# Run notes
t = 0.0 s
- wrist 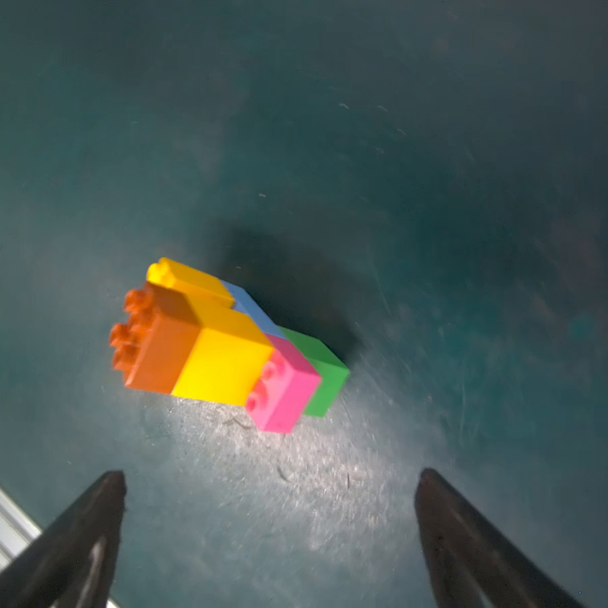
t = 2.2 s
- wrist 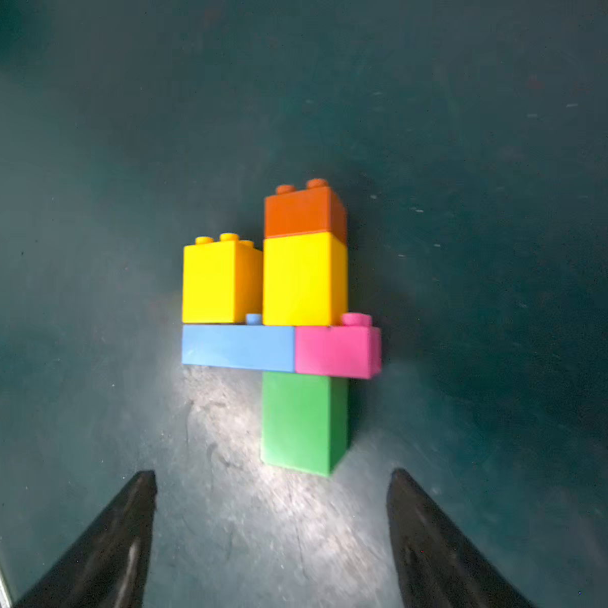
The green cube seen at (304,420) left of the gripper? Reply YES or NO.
NO
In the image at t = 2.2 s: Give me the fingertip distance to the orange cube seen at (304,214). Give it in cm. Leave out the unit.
10.7
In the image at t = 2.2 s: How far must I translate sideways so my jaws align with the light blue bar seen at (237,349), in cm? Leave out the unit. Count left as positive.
1.1
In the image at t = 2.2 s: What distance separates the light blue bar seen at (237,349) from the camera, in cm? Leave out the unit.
16.3
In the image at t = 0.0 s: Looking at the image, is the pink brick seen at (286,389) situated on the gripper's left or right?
right
